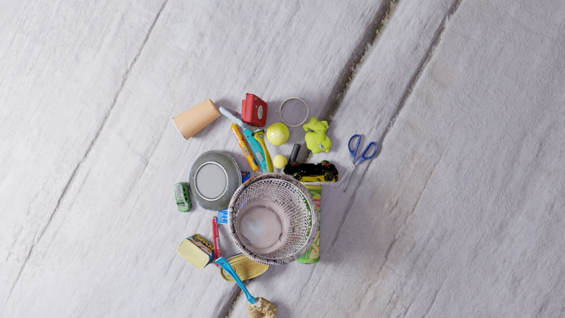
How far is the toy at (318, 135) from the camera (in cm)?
115.0
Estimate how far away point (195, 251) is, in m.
1.141
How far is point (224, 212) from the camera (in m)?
1.170
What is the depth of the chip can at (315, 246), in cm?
113.3
